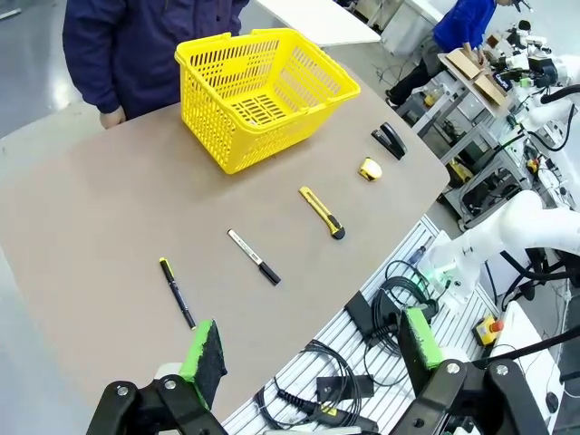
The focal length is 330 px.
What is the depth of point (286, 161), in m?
0.769
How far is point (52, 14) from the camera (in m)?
1.888
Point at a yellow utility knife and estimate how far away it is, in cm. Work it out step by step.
Pixel: (337, 230)
Opposite edges: (301, 188), (343, 238)
Apparent size = √((343 - 301)² + (238 - 188)²) = 65 px
Real size ≈ 14.6 cm
Distance from the camera = focal length × real size / apparent size = 330 × 14.6 / 65 = 74.1 cm
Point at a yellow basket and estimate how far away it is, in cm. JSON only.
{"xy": [260, 90], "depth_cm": 83.9}
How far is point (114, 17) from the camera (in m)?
0.554
